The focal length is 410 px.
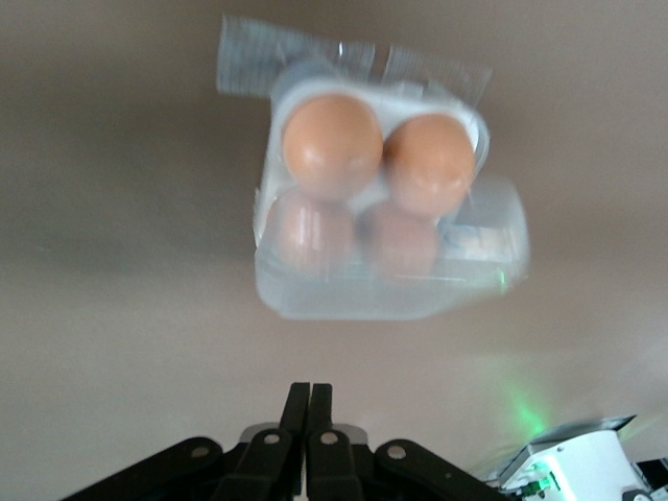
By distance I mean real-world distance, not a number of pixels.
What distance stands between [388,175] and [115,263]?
0.556 ft

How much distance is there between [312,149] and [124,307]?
0.18 m

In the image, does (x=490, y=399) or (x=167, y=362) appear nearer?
(x=167, y=362)

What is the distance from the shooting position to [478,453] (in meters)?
0.68

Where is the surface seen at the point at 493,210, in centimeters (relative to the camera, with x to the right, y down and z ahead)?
(10.6, -3.0, 27.5)

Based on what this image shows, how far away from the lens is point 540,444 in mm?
709

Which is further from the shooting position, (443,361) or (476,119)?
(443,361)

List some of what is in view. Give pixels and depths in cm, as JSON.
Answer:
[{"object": "box", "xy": [388, 215], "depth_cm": 21.3}]

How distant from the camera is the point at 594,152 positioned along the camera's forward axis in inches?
10.17

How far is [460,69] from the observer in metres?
0.20

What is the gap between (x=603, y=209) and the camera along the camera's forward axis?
0.981ft

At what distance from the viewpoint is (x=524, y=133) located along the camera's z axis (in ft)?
0.77

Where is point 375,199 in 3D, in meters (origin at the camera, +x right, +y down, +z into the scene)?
(0.020, -0.029, 0.210)

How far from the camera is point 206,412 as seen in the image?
387 millimetres

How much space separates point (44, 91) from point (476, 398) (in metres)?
0.51

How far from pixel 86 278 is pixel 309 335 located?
16.7cm

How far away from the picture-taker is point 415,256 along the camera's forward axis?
0.22 meters

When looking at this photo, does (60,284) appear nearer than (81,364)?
Yes
